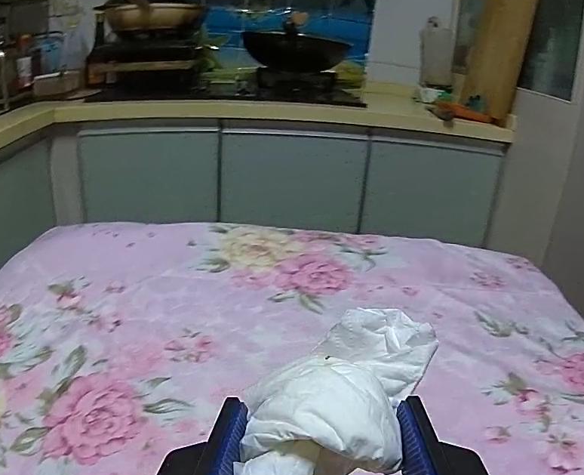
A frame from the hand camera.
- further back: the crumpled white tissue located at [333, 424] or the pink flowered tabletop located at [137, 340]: the pink flowered tabletop
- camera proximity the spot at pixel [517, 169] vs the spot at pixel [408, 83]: the spot at pixel [517, 169]
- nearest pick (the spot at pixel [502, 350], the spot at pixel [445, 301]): the spot at pixel [502, 350]
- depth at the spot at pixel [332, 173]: 1157 millimetres
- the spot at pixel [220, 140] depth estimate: 1106 millimetres
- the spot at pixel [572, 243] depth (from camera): 978 millimetres
